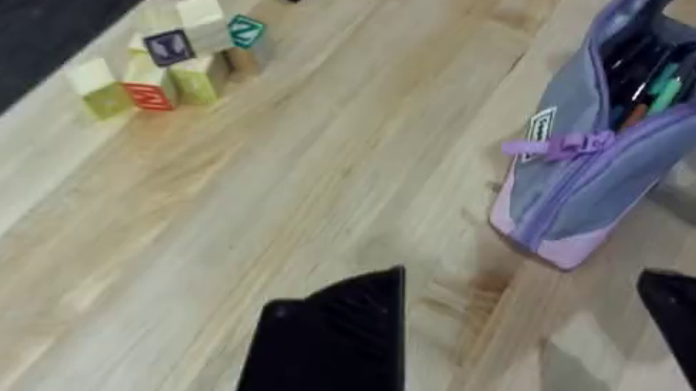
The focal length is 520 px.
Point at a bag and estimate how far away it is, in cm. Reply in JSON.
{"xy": [580, 178], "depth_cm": 30.5}
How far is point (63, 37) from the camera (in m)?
1.513
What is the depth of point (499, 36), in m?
0.454
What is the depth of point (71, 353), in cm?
33.1
